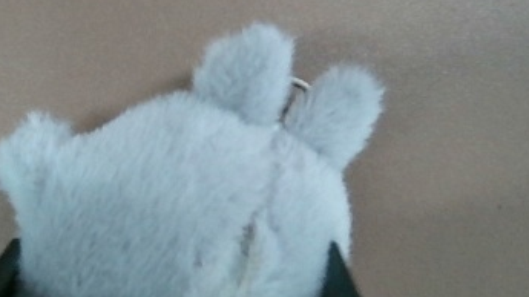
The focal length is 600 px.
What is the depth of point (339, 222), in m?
0.145
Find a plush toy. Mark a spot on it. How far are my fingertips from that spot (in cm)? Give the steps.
Where the fingertips would meet: pixel (173, 286), depth: about 16.4 cm
Plush toy: pixel (175, 225), depth: about 13.2 cm
Ahead = object depth - fingertip depth = 13.2 - 16.4 = -3.2 cm
Right of the fingertips: about 0.3 cm
Down from the fingertips: about -2.6 cm
Total distance = sqrt(ahead^2 + right^2 + down^2) = sqrt((-3.2)^2 + 0.3^2 + (-2.6)^2) = 4.1 cm
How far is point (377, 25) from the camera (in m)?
0.187
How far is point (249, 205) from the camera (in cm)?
13.6
